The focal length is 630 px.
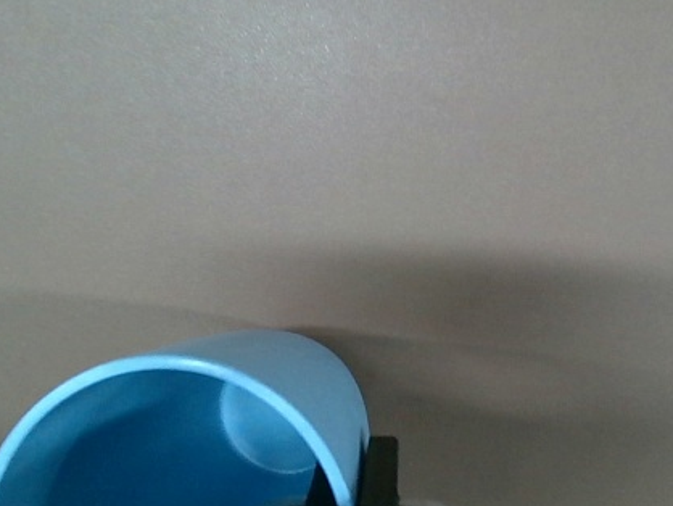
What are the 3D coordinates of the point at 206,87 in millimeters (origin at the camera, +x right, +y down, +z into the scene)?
(-44, -57, 217)

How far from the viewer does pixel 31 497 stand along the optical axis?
5.78 inches

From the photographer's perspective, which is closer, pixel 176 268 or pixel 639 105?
pixel 639 105

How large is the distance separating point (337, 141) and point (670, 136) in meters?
0.12

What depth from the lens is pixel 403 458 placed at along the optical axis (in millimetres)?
235

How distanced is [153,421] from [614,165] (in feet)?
0.56

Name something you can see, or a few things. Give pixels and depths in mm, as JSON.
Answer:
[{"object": "light-blue cup", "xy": [152, 481], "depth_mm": 183}]

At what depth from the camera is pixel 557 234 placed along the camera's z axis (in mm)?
215

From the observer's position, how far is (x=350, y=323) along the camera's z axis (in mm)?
228

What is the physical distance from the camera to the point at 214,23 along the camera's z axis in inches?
8.36

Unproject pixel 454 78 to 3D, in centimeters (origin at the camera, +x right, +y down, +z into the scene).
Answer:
(4.0, -5.9, 20.8)

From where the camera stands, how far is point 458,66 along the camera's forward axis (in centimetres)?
20.7

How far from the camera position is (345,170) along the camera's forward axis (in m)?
0.22

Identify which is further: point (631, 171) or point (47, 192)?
point (47, 192)

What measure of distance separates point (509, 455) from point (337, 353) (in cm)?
7.7

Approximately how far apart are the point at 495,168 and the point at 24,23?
16.7 centimetres

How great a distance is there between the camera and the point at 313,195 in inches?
8.70

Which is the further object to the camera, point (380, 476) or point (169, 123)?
point (169, 123)
